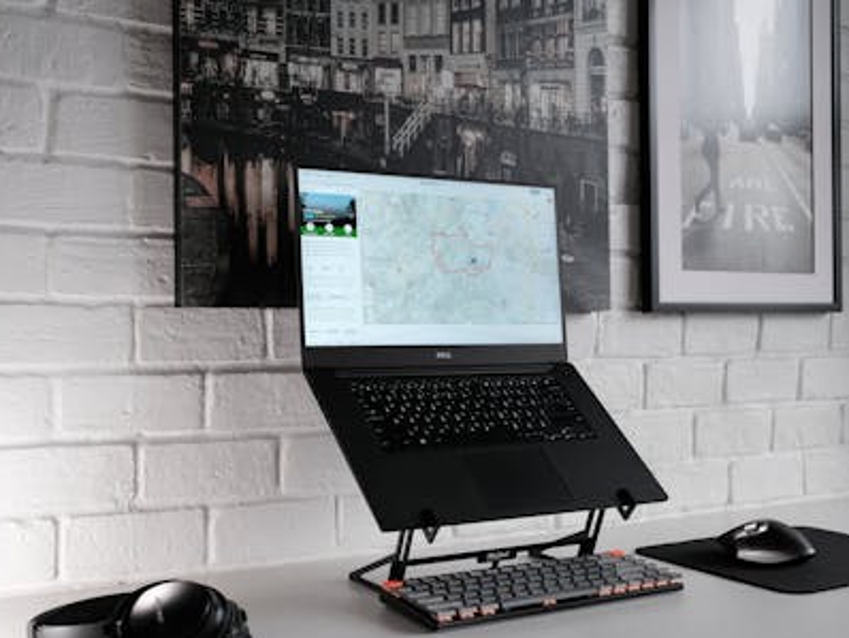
Q1. Straight-line distance, the mechanical keyboard at (527, 587) to the surface at (308, 511)?
Options: 0.52 m | 0.74 m | 0.37 m | 1.05 m
A1. 0.37 m

Q2. What's the depth to the mechanical keyboard at (527, 587)?
Options: 1.47 m | 0.70 m | 3.10 m
A2. 1.47 m

Q3. Is the laptop stand nearer the camera than the headphones, or is it the reverse?
Options: the laptop stand | the headphones
A3. the headphones

Q4. Check: the laptop nearer than 0.75 m to camera?
Options: No | Yes
A4. No

Q5. Distance from camera: which is greater, the headphone ear cup at (173, 626) or the surface at (308, 511)?
Options: the surface at (308, 511) | the headphone ear cup at (173, 626)
A5. the surface at (308, 511)

